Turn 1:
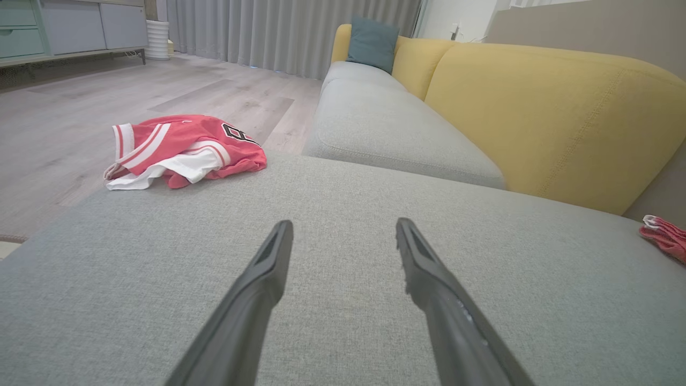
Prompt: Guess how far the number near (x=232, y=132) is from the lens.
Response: Somewhere near 0.41 m.

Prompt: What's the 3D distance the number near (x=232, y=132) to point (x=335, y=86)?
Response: Roughly 1.04 m.

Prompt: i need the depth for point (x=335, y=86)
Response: It's about 1.32 m away.

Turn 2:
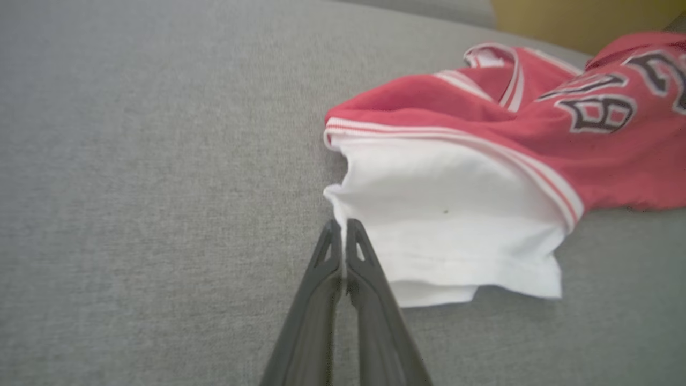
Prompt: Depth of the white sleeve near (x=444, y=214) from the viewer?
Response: It's 0.13 m away.

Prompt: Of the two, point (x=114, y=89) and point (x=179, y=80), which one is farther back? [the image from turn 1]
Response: Point (x=179, y=80) is further.

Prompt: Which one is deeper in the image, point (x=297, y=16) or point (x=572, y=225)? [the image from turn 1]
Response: Point (x=297, y=16) is the farther one.

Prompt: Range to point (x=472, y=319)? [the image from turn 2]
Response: It's 0.12 m away.

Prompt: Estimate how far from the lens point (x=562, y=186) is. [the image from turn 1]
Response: About 0.65 m from the camera.

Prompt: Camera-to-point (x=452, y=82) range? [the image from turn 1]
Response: Depth: 1.25 m.

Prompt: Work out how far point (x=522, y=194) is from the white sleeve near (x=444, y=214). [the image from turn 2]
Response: 0.04 m

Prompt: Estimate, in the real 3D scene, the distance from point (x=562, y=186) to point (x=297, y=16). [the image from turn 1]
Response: Roughly 3.60 m.

